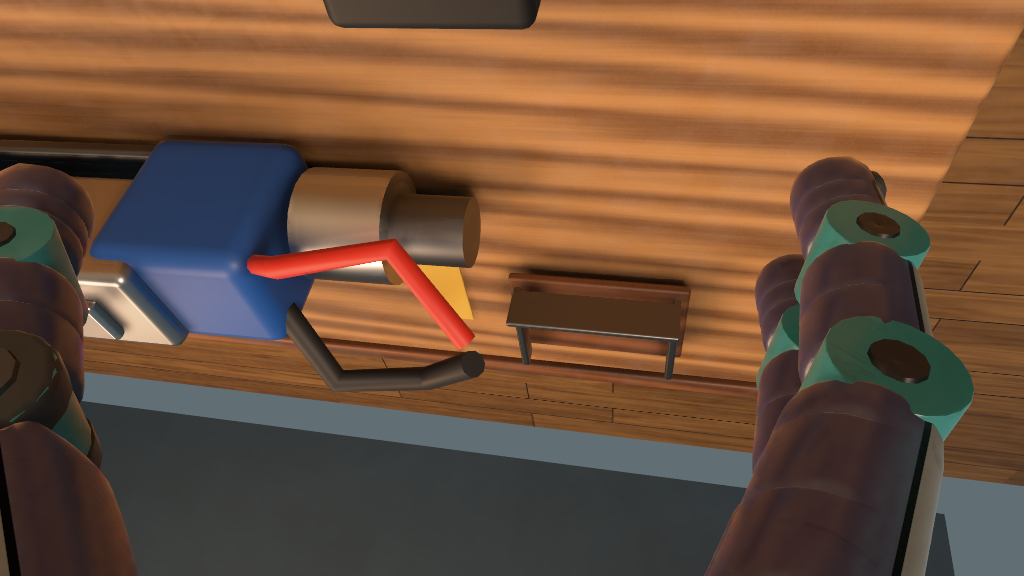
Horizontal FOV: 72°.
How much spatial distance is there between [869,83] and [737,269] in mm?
273

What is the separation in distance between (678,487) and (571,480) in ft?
1.584

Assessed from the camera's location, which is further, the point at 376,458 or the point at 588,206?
the point at 376,458

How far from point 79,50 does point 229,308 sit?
0.305 m

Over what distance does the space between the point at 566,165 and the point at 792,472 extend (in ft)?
2.237

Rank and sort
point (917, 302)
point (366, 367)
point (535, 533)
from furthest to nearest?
point (535, 533), point (366, 367), point (917, 302)

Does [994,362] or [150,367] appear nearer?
[994,362]

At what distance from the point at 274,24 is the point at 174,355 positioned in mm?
2811

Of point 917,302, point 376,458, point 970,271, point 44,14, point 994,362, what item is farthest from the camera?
point 376,458

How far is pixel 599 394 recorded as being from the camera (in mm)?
2674

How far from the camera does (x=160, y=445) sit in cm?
360.6

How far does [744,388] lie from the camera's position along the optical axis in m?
1.008

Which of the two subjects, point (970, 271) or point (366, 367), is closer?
point (970, 271)

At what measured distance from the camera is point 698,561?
2.984 m

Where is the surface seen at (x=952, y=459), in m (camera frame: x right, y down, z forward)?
(1.617, 0.630, 2.585)

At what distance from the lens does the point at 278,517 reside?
10.853 ft

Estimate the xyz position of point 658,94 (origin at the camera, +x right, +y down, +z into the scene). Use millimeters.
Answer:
(132, -175, 636)

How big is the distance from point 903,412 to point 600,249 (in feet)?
2.518

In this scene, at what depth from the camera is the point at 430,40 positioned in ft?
2.078

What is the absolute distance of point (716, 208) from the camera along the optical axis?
740 mm

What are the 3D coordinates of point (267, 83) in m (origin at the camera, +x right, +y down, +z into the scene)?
(-0.247, -0.207, 0.712)

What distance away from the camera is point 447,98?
685mm

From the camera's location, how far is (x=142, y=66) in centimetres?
72.4
